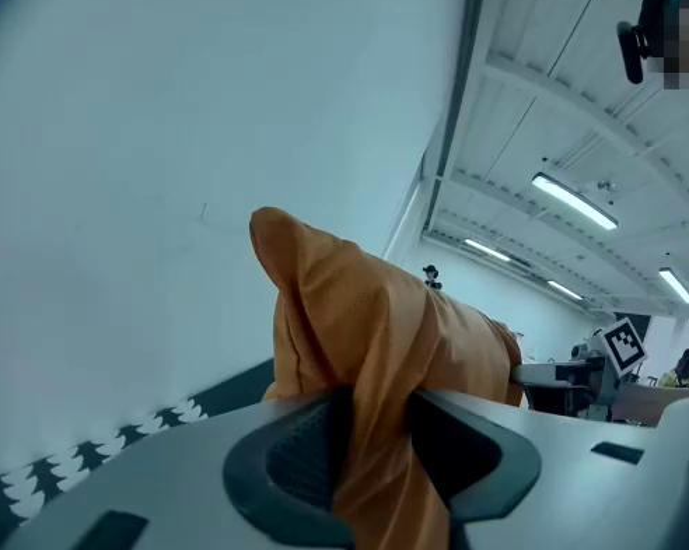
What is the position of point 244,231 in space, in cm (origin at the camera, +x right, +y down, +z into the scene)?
(-15.8, -6.8, 32.3)

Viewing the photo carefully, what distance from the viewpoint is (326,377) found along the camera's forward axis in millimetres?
102

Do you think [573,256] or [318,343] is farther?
[573,256]

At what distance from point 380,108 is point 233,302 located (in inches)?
24.92

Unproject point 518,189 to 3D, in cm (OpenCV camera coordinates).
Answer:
(242.1, -126.7, 229.3)

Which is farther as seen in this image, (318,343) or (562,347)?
(562,347)

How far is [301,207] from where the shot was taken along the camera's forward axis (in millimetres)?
433

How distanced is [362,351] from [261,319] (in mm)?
405

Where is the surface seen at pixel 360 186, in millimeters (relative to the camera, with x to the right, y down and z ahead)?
(47, -285, 655)

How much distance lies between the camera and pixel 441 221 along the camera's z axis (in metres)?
4.096

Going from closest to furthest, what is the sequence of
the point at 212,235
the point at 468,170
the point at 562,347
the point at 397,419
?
the point at 397,419 → the point at 212,235 → the point at 468,170 → the point at 562,347

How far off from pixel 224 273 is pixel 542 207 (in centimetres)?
380.7

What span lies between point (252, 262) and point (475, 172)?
3308mm

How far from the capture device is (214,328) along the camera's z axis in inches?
13.04

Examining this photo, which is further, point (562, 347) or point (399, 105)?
point (562, 347)

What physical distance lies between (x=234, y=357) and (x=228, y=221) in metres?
0.275

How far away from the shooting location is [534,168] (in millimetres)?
1786

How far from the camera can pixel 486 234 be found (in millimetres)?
3770

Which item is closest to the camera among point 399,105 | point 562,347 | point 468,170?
point 399,105

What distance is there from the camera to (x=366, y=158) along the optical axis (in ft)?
1.968

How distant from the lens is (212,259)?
286mm

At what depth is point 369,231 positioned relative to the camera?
93.8 centimetres

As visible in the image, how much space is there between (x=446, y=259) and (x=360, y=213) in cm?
411.1
